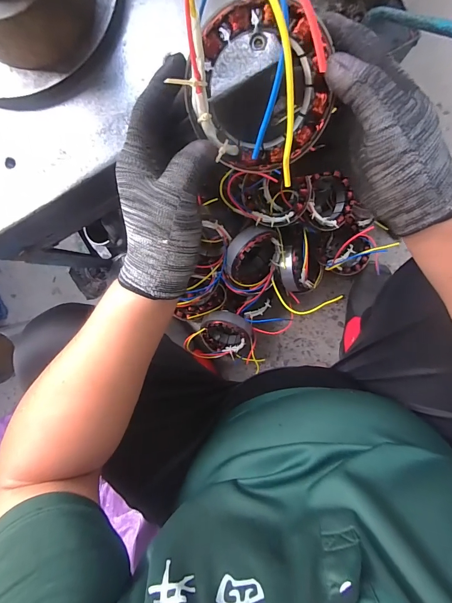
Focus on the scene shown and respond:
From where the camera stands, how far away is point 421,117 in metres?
0.221

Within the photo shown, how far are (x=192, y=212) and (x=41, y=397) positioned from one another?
8.65 inches

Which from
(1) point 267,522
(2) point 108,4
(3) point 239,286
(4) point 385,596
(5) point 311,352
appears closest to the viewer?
(4) point 385,596

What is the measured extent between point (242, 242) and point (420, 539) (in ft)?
1.496

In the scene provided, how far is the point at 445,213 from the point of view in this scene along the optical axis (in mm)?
244

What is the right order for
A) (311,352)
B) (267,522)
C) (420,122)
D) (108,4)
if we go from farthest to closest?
(311,352), (108,4), (267,522), (420,122)

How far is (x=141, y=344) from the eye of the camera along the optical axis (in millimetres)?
297

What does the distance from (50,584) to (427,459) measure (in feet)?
1.025

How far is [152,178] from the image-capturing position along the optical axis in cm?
24.3

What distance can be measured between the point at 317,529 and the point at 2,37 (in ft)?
1.703

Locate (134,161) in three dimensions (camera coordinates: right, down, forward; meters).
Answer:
(-0.068, -0.104, 0.244)

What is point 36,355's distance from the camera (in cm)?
38.7

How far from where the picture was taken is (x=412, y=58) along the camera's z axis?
750 millimetres

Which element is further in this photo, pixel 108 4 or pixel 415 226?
pixel 108 4

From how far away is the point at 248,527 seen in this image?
0.271 metres

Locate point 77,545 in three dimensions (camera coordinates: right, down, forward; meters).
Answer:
(-0.116, 0.190, 0.256)

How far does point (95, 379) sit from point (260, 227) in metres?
0.398

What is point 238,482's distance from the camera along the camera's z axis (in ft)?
1.028

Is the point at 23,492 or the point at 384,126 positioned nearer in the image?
the point at 384,126

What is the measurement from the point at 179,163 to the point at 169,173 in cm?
1.0

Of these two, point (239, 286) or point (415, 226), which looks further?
point (239, 286)

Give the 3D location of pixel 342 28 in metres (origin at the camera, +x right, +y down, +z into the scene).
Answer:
(0.087, -0.204, 0.245)

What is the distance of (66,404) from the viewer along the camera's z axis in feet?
0.972
